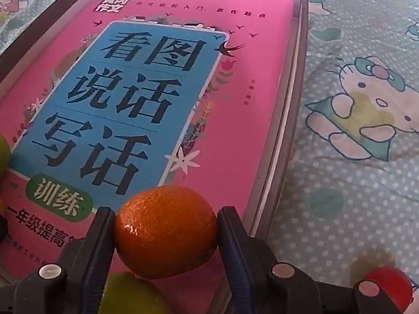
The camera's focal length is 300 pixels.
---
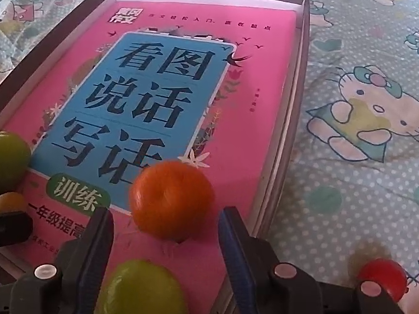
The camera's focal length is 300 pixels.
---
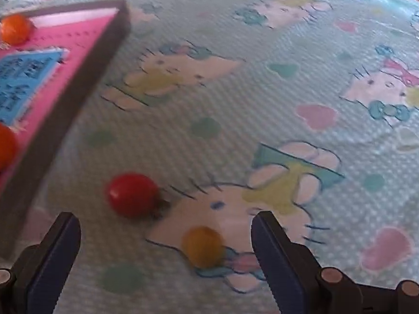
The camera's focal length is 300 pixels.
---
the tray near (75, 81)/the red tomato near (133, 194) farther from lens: tray
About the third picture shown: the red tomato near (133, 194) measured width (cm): 3.3
